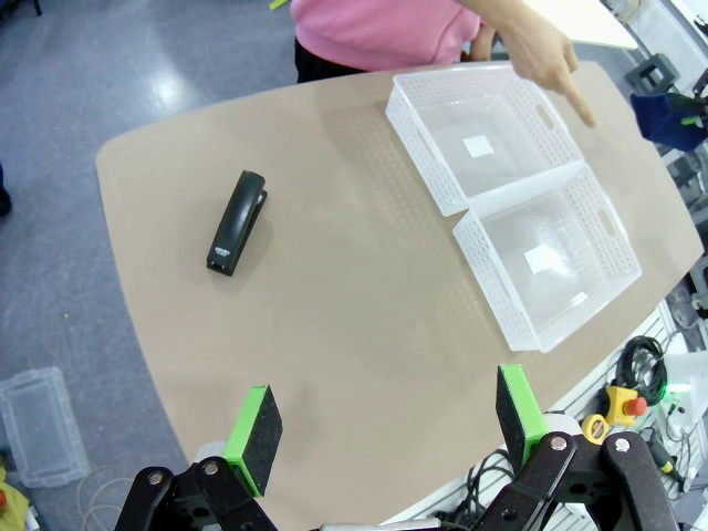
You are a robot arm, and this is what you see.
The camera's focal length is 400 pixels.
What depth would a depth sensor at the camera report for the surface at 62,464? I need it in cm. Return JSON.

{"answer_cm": 99.1}

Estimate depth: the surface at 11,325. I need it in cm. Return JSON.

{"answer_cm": 107.5}

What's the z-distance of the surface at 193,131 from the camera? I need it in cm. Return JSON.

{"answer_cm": 50.3}

